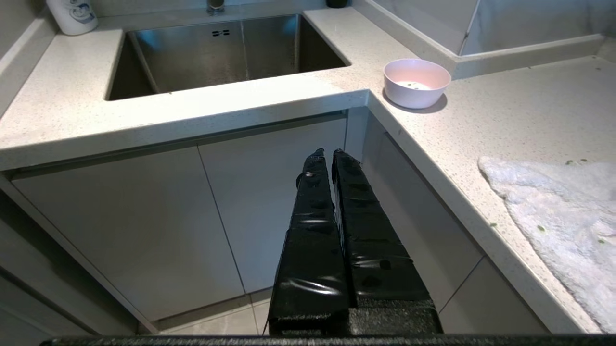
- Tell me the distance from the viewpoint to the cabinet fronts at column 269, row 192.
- 73.1 centimeters or so.
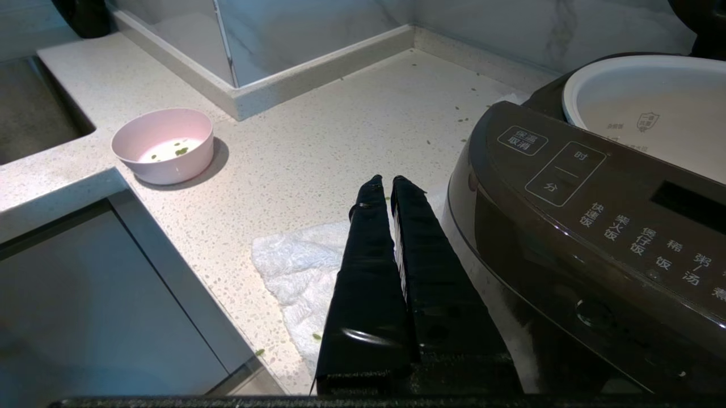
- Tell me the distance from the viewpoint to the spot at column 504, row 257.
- 17.3 centimeters or so.
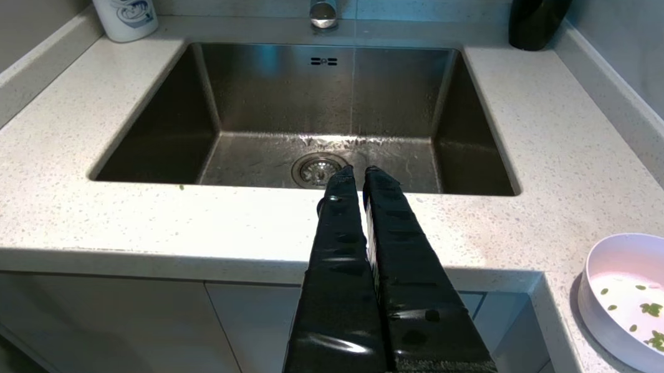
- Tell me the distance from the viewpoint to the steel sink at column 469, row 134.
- 62.2 centimeters or so.
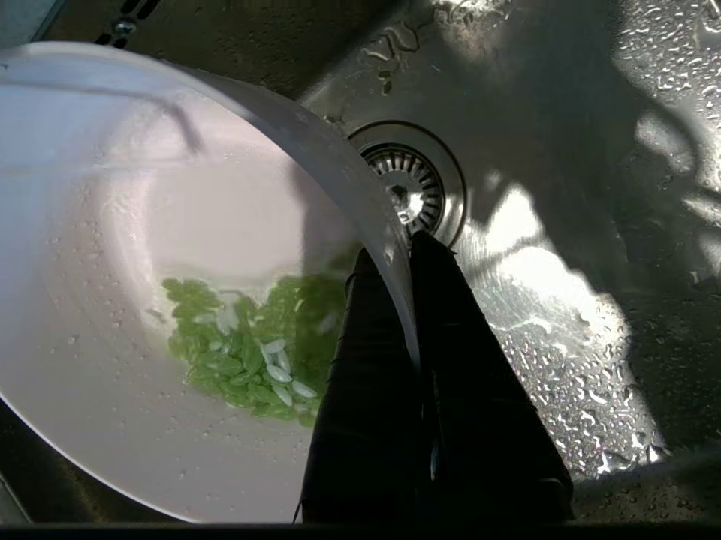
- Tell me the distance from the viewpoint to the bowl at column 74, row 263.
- 15.5 centimeters or so.
